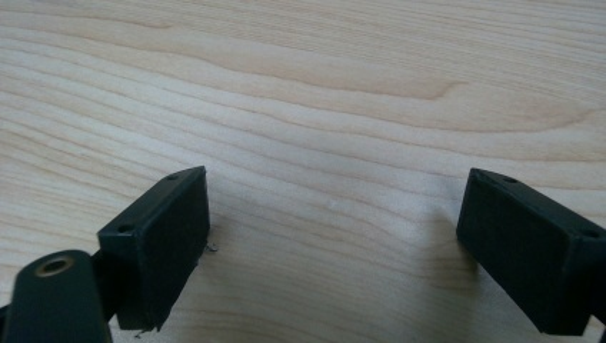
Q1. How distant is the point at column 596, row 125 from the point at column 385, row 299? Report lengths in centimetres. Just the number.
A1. 10.8

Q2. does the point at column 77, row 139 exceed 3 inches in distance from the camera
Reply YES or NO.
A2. YES

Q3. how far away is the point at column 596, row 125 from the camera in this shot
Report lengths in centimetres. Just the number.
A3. 11.9

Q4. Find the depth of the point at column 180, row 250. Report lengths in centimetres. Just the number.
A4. 7.3

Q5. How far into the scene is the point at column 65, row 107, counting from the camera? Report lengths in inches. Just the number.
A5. 5.0

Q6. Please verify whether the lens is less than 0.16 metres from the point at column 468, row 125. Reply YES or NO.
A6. YES

